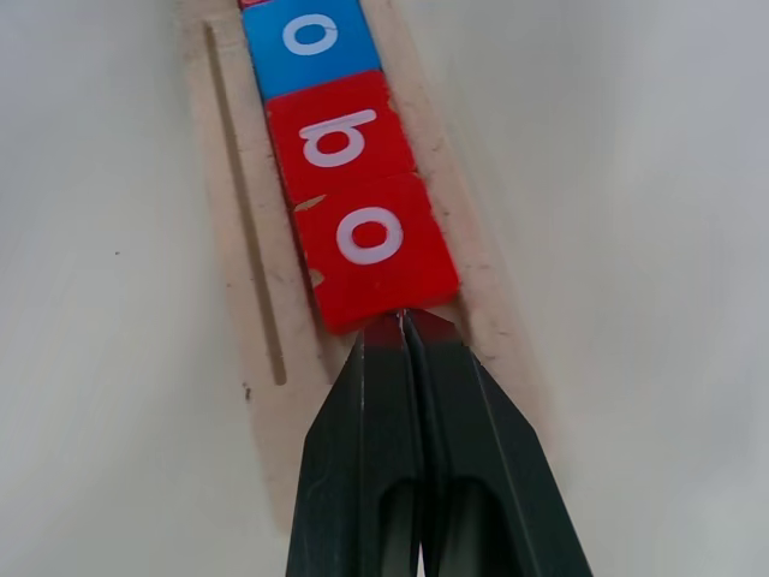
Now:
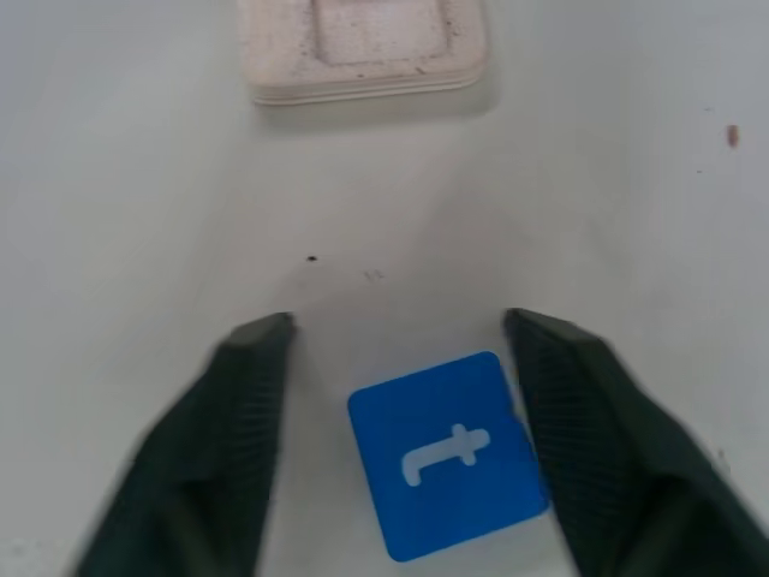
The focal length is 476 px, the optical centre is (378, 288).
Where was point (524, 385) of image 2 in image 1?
on the gripper
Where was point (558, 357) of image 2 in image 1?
on the gripper
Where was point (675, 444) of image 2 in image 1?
on the gripper
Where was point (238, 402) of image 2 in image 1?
on the gripper
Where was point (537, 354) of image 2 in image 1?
on the gripper
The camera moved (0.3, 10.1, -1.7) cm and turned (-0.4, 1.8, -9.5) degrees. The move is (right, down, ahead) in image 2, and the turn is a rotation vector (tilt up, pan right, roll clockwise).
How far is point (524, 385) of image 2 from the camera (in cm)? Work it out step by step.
Match in image 1: it moves with the camera, so can't triangulate
Depth by eye ≈ 9.8 cm
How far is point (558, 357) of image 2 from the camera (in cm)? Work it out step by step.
Match in image 1: it moves with the camera, so can't triangulate
Depth by eye ≈ 7.8 cm
